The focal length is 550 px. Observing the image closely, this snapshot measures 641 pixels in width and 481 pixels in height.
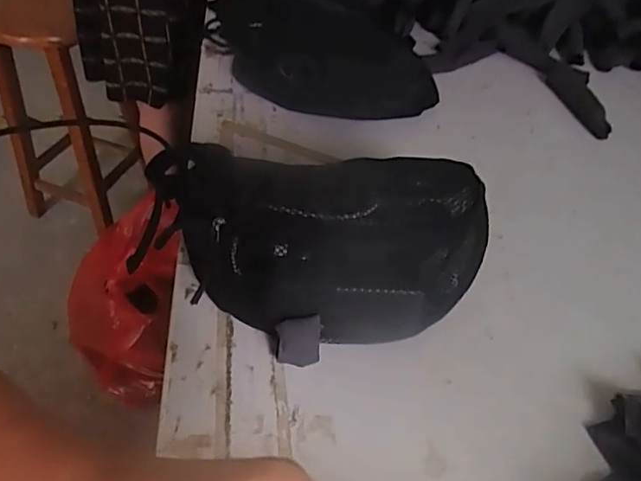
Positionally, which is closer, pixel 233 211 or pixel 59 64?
pixel 233 211

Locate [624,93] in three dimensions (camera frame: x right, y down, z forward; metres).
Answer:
(0.429, -0.208, 0.807)

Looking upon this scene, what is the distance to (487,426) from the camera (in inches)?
17.05

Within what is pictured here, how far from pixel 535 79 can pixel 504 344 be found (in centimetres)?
48.6

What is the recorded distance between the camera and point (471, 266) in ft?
1.521

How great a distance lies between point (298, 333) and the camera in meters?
0.448

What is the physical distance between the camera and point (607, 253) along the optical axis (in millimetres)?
573

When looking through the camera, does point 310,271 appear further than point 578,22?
No

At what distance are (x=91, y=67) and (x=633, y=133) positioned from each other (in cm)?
114.7

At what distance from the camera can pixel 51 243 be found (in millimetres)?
1745

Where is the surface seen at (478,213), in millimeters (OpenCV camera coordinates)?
(130, -22, 462)

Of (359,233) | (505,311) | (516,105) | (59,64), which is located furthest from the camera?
(59,64)

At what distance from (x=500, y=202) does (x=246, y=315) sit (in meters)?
0.334

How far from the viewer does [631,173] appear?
675mm

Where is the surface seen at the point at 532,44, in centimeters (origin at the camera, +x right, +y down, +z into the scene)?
(33.0, -30.6, 88.3)

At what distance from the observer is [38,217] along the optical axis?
5.564 ft

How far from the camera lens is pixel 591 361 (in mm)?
479

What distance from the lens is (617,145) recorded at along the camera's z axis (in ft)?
2.351

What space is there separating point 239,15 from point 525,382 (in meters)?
0.720

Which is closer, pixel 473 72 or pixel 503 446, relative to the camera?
pixel 503 446

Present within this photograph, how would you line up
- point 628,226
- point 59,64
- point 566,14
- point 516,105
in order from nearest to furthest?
point 628,226, point 516,105, point 566,14, point 59,64

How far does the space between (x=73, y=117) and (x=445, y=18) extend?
39.43 inches

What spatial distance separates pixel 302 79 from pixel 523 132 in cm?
29.6
